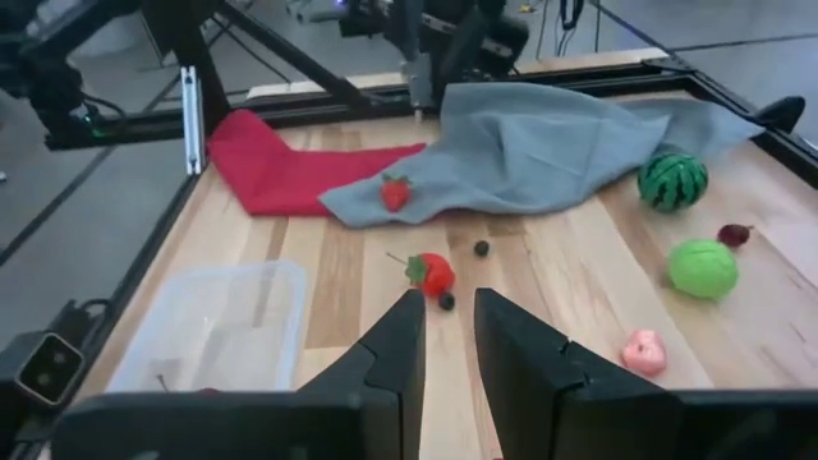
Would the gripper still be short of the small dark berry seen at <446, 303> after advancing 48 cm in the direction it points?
no
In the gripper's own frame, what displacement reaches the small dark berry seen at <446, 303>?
right 2.0 cm, down 12.9 cm, forward 22.2 cm
